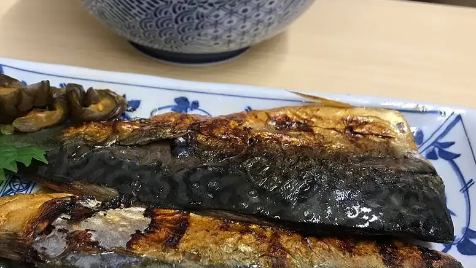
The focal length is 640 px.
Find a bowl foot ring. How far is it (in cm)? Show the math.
Pixel: (189, 56)
Edge pixels: (131, 43), (243, 52)
Apparent span = sqrt((243 - 131)**2 + (52 - 43)**2) = 112 px
Real span ~ 6.1 cm
Distance from the camera = focal length * real span / apparent span = 640 * 6.1 / 112 = 34.9 cm
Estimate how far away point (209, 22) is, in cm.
30.0
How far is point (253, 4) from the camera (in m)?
0.294
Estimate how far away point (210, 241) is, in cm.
22.9
